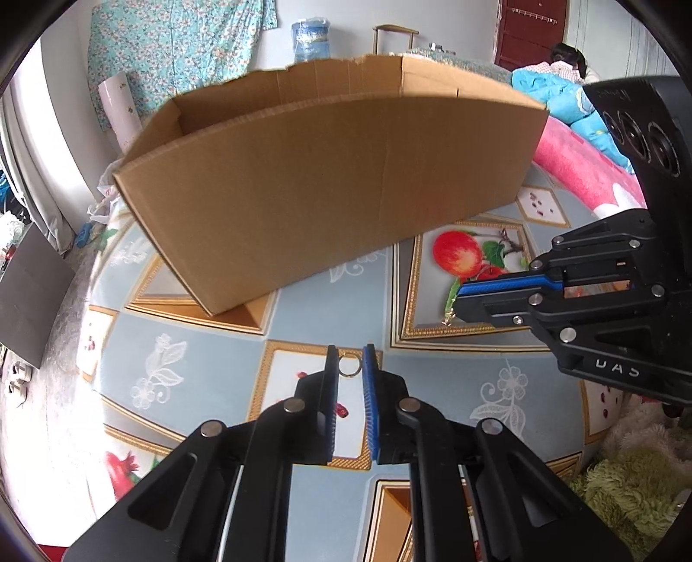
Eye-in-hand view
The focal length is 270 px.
The surface at (267, 77) is how far from the camera? -> The surface at (267, 77) sits 211 mm from the camera.
Under 300 mm from the camera, the surface at (405, 194)? -> Yes.
How far off is the surface at (213, 279) from whoever took this picture? -> The z-distance from the camera to the surface at (213, 279) is 136 mm.
Seen from the camera, which is farther off, the surface at (236, 362) or the surface at (160, 252)? -> Ranking the surface at (236, 362) and the surface at (160, 252) by depth, the farther comes out as the surface at (236, 362).
How far away from the viewer does the surface at (277, 260) sit? -> The surface at (277, 260) has a depth from the camera of 148 mm.
Estimate the distance from the camera to the surface at (148, 337). -> The range from the camera to the surface at (148, 337) is 149 mm.
